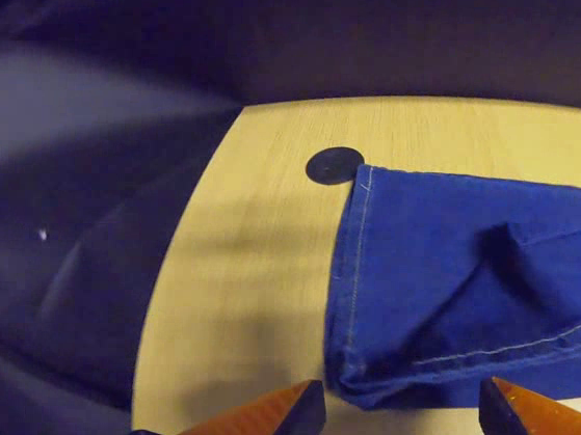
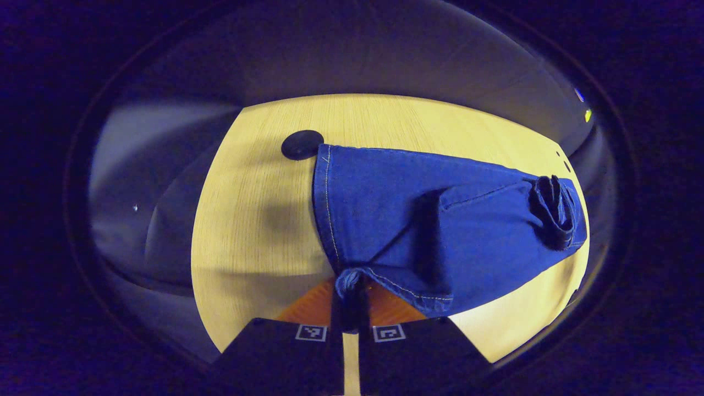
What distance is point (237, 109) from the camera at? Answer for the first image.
Looking through the camera, point (237, 109) is about 0.398m away.

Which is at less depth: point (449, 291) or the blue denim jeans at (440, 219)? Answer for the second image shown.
When point (449, 291) and the blue denim jeans at (440, 219) are compared by distance to the camera, the closer is point (449, 291).

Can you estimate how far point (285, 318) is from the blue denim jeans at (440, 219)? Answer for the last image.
A string stretched from the blue denim jeans at (440, 219) to point (285, 318) would measure 0.171m.

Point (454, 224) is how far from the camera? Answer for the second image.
Seen from the camera, point (454, 224) lies at a depth of 0.169m.

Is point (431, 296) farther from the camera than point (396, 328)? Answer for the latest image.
yes

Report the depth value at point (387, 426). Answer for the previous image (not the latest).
The range from the camera to point (387, 426) is 0.160m.

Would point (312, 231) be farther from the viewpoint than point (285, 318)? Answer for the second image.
yes

